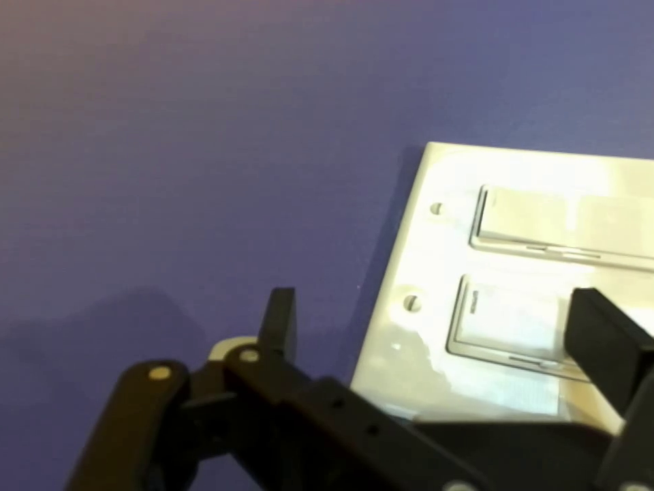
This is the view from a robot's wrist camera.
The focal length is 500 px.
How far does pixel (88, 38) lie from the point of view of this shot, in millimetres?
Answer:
396 mm.
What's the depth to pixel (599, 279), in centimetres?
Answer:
17.5 cm.
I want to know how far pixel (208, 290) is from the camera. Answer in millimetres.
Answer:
217 mm.
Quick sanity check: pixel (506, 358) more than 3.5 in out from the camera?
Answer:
Yep.
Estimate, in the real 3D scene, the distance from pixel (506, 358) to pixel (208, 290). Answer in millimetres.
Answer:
123 mm.
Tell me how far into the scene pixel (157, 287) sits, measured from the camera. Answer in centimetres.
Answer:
22.3 cm.
